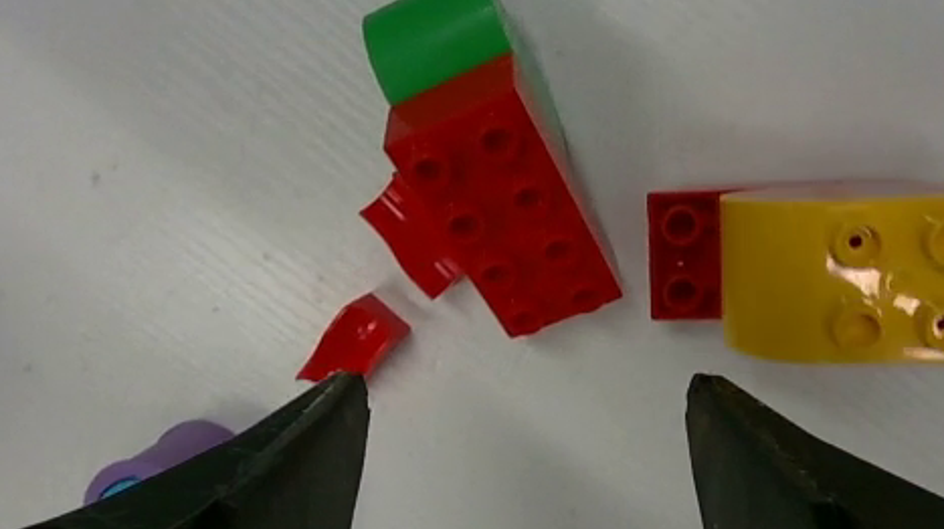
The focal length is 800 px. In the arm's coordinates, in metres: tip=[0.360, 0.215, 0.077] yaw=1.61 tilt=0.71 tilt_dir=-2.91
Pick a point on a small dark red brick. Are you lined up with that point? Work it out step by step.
Small dark red brick: at (686, 253)
Where the gripper would land if lowered vertically: (558, 331)
Offset right in the picture ≈ 0.030 m
Offset up in the picture ≈ 0.020 m
Picture right, in the arm's axes = (cos(yaw), sin(yaw)) = (cos(1.61), sin(1.61)) = (-0.039, 0.999)
Picture up, in the arm's axes = (-sin(yaw), cos(yaw)) = (-0.999, -0.039)
Move = offset right * picture right + offset up * picture up = 0.030 * (-0.039, 0.999) + 0.020 * (-0.999, -0.039) = (-0.021, 0.029) m
Goal = tip + move = (0.360, 0.215) + (-0.021, 0.029) = (0.339, 0.244) m
Distance to move = sqrt((-0.021)^2 + 0.029^2) = 0.036 m
Lined up (within 0.02 m)? 0.036 >= 0.02, so no
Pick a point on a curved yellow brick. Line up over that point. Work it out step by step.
Curved yellow brick: at (888, 275)
Where the gripper would land if lowered vertically: (558, 331)
Offset right in the picture ≈ 0.066 m
Offset up in the picture ≈ 0.021 m
Picture right, in the arm's axes = (cos(yaw), sin(yaw)) = (cos(1.61), sin(1.61)) = (-0.039, 0.999)
Picture up, in the arm's axes = (-sin(yaw), cos(yaw)) = (-0.999, -0.039)
Move = offset right * picture right + offset up * picture up = 0.066 * (-0.039, 0.999) + 0.021 * (-0.999, -0.039) = (-0.024, 0.065) m
Goal = tip + move = (0.360, 0.215) + (-0.024, 0.065) = (0.336, 0.280) m
Distance to move = sqrt((-0.024)^2 + 0.065^2) = 0.069 m
Lined up before moving (within 0.02 m)? 0.069 >= 0.02, so no
